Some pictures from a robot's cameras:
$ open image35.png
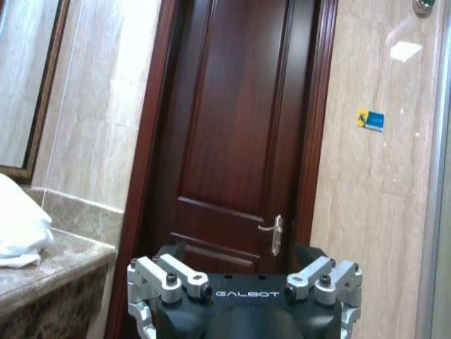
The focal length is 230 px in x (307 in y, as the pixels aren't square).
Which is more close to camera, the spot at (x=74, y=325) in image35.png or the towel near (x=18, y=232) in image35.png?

the towel near (x=18, y=232) in image35.png

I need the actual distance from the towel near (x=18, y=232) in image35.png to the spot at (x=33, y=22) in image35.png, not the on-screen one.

about 80.9 cm

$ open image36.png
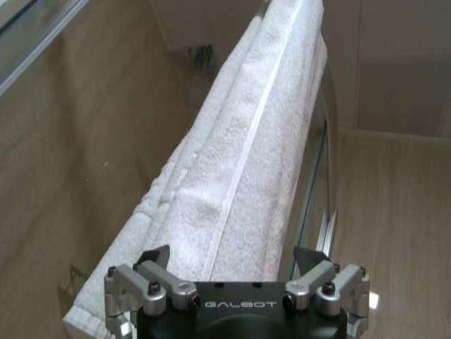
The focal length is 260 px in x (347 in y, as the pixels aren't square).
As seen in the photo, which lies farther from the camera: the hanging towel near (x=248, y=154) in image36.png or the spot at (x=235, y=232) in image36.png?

the hanging towel near (x=248, y=154) in image36.png

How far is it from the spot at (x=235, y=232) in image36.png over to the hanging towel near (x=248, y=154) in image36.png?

about 8.2 cm

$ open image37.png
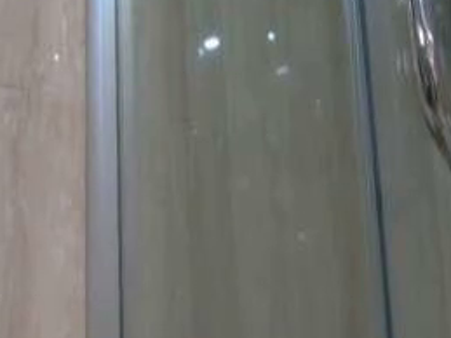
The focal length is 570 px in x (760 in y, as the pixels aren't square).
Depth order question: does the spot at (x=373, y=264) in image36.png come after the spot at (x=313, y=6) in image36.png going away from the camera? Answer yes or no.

yes

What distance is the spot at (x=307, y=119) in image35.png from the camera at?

about 105.3 cm

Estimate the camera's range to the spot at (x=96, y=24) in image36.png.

about 99.6 cm

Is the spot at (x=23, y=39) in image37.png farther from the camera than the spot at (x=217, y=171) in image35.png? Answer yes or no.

no

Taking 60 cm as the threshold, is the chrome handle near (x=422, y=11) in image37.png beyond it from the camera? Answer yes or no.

no

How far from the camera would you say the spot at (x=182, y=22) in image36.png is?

about 123.2 cm

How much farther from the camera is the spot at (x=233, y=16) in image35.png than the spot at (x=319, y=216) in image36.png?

25.1 cm

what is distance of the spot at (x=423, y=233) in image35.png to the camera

about 101.0 cm

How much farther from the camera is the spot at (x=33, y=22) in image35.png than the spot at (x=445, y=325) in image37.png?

66.9 cm

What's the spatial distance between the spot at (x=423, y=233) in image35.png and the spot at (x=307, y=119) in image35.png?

about 61.7 cm

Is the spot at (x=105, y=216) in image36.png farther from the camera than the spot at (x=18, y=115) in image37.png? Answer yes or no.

yes

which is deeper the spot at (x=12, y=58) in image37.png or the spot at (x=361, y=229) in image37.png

the spot at (x=12, y=58) in image37.png

